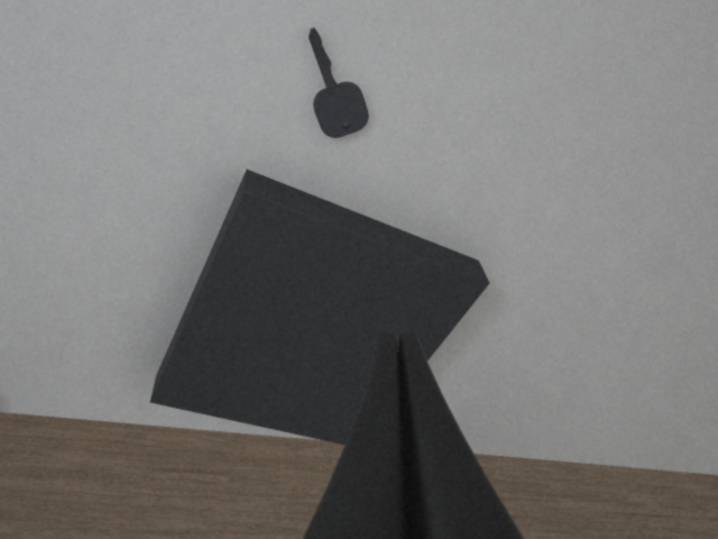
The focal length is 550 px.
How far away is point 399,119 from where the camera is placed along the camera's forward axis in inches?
11.37

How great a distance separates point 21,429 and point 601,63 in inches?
74.95

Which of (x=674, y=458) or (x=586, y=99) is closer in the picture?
(x=586, y=99)

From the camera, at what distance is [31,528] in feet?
6.562

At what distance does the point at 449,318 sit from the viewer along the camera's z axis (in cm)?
34.5

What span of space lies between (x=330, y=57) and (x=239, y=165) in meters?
0.074

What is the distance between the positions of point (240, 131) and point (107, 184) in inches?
3.04

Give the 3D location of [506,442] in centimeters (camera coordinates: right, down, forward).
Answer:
(12.7, 15.0, 47.8)

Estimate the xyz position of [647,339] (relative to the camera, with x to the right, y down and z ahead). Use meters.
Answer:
(0.218, 0.053, 0.417)

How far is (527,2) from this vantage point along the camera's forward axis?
0.261 m

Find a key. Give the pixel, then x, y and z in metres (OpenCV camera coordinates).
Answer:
(337, 98), at (-0.011, -0.085, 0.274)

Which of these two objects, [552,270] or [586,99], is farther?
[552,270]

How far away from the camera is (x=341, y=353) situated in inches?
13.87

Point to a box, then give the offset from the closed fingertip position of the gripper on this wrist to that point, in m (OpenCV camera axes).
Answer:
[305,311], offset (-0.041, 0.004, 0.195)

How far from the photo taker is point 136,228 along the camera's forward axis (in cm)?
30.9

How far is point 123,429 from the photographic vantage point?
5.692 ft

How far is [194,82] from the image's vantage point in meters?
0.265

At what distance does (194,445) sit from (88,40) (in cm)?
176.5

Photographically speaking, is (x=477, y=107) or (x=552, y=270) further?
(x=552, y=270)
